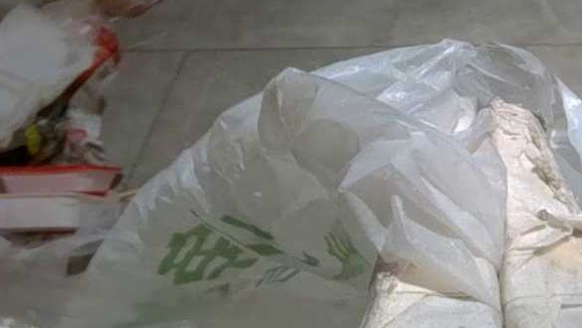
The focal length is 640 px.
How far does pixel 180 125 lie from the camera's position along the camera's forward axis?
1214 mm

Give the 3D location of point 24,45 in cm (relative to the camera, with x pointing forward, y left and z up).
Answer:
(121.8, 44.9, 20.6)

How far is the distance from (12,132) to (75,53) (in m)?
0.166

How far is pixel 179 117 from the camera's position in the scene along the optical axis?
1228 millimetres

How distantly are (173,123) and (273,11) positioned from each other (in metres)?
0.337

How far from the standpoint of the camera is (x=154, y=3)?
147.8 centimetres

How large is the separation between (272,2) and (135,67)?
12.16 inches

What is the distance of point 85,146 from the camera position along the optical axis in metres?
1.207

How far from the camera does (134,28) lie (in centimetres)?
144.0

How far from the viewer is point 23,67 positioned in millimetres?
1174

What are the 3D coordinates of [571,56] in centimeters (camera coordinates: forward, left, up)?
(110.1, -51.1, 19.7)

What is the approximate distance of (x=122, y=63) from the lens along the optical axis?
4.497 ft

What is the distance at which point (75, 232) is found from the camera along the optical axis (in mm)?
1045

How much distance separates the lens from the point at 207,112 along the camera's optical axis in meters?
1.214

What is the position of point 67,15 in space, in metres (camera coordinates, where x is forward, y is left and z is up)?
(1.343, 0.419, 0.287)
